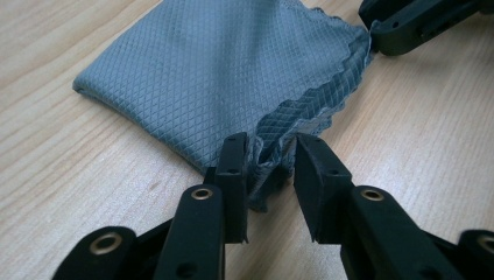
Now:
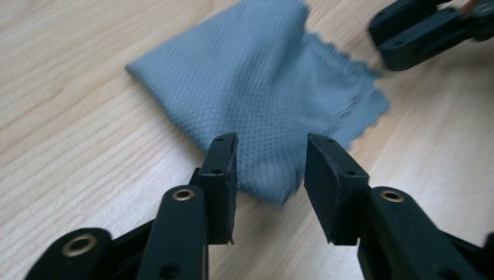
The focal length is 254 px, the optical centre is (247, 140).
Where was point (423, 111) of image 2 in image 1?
[408, 92]
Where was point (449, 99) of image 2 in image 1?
[438, 77]
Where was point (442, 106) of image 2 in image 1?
[430, 86]
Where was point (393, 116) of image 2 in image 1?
[372, 99]
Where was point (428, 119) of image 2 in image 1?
[413, 102]
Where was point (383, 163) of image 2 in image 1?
[359, 158]
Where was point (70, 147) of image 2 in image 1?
out of view
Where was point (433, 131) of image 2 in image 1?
[420, 116]
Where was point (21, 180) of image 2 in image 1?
out of view
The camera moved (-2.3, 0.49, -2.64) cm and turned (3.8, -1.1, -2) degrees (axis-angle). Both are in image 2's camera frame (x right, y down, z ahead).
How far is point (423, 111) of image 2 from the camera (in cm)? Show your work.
Match in image 1: (408, 92)
Lens distortion: small
Corrected for the turn = (408, 92) rotated by (-3.8, 1.1, 2) degrees = (415, 114)
Disparity in x = 415 − 423 = -8 px, too small to triangulate
Depth ≈ 16.4 cm
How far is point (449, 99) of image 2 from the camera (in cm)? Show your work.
Match in image 1: (438, 77)
Lens distortion: small
Corrected for the turn = (438, 77) rotated by (-3.8, 1.1, 2) degrees = (445, 101)
Disparity in x = 445 − 449 = -4 px, too small to triangulate
Depth ≈ 17.0 cm
